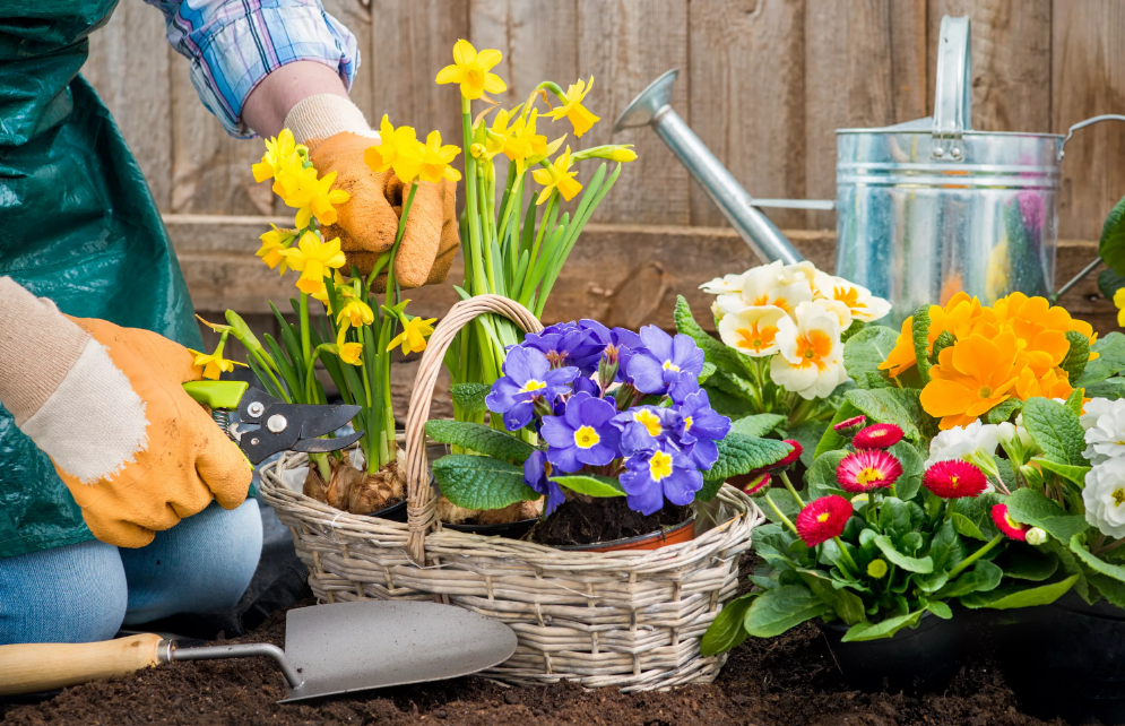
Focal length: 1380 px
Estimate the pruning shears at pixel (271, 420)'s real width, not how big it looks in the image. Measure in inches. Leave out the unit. 1.9
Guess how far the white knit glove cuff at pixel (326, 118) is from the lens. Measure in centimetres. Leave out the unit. 117.4
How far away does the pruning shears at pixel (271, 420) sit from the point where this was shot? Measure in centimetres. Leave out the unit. 102.3
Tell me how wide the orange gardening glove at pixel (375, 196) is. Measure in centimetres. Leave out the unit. 10.3
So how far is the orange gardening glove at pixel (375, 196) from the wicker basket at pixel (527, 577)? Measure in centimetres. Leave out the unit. 31.2
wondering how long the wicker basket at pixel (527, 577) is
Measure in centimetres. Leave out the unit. 35.1
